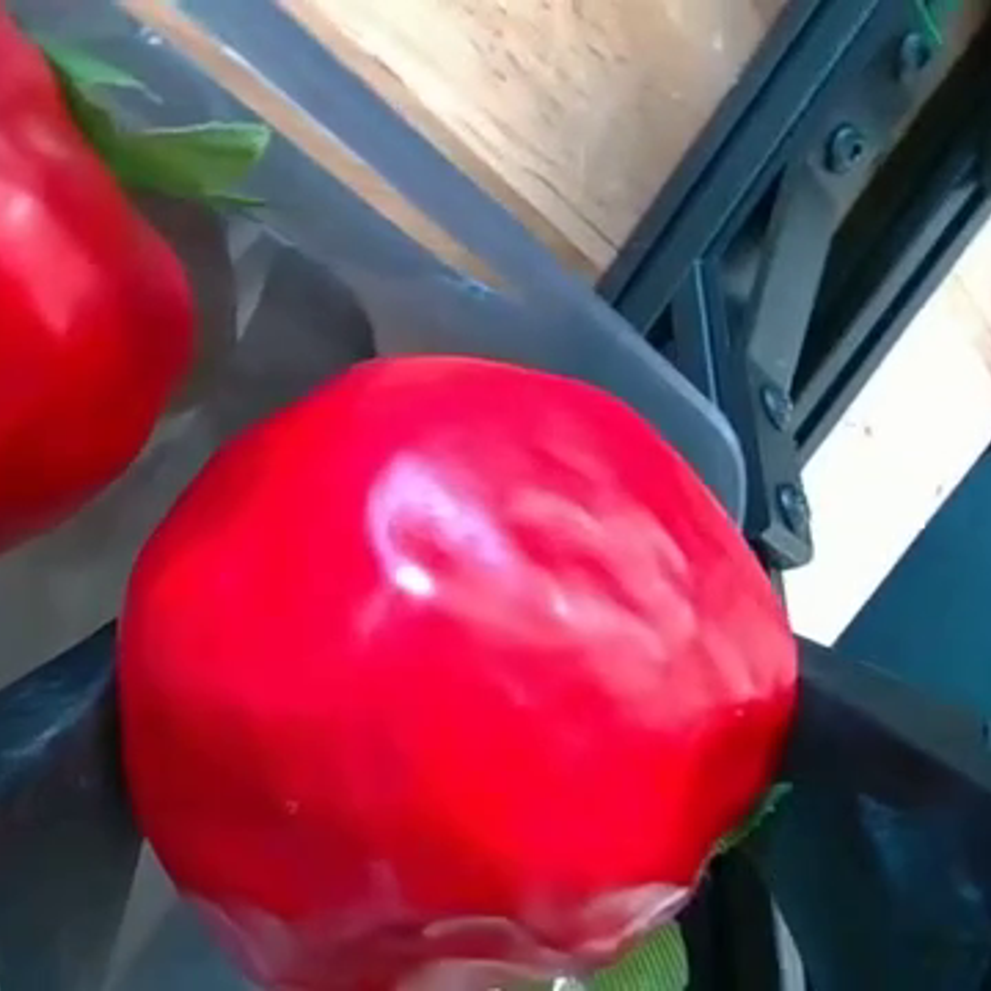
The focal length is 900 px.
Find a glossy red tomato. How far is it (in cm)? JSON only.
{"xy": [458, 662], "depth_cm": 7.4}
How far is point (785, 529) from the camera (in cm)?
15.7
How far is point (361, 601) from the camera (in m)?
0.075
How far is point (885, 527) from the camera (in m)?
0.281
